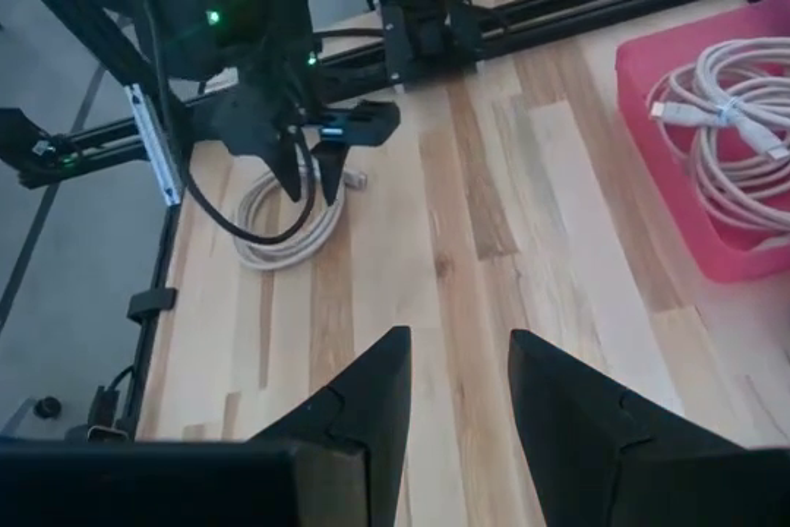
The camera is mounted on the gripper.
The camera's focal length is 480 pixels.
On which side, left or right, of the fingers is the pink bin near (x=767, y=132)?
Right.

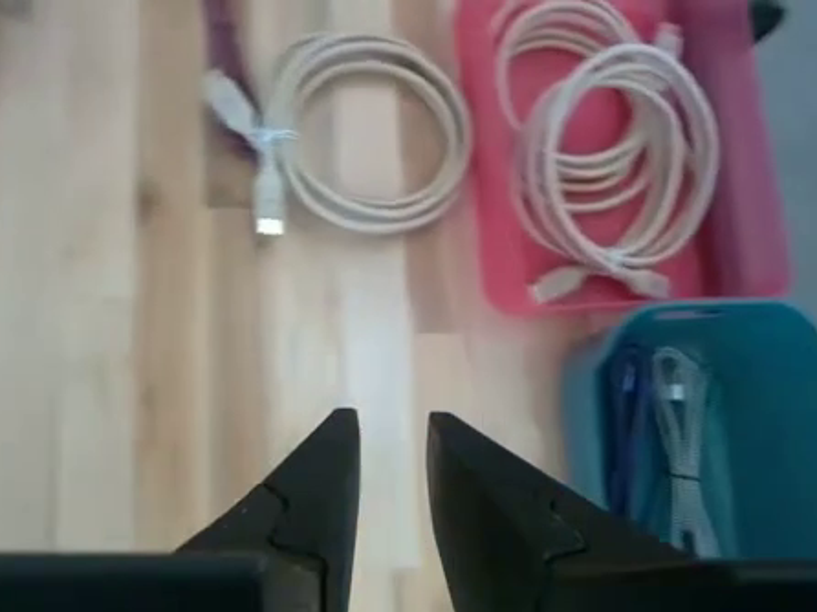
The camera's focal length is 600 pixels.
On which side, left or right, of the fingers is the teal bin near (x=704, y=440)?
Right.

